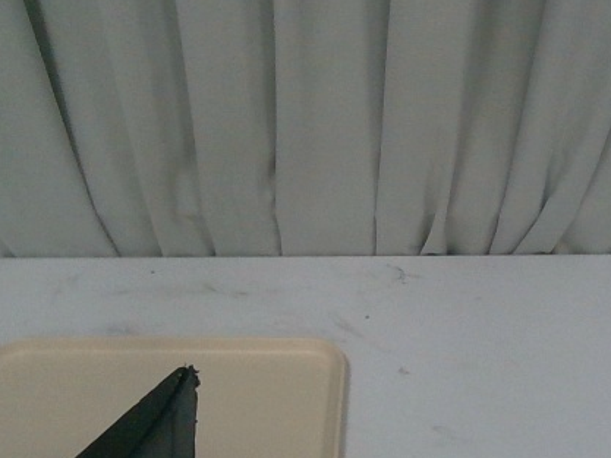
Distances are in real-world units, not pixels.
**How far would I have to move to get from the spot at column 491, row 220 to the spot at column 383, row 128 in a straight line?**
The distance is about 0.157 meters.

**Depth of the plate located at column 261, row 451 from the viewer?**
Approximately 0.408 meters.

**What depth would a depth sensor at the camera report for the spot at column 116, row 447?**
The depth is 0.079 meters.

